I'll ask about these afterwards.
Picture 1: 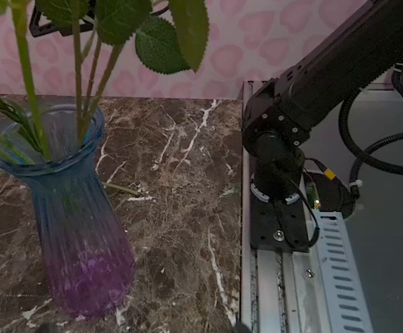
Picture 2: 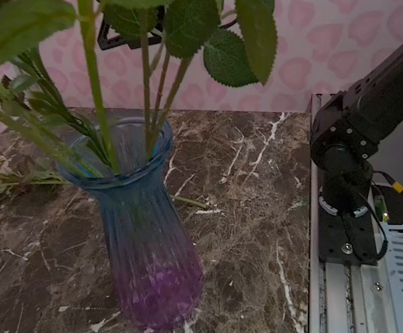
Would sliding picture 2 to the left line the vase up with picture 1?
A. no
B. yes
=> B.
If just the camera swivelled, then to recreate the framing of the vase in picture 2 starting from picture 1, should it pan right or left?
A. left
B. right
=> A.
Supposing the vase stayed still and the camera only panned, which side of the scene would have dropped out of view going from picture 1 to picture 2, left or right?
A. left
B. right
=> B.
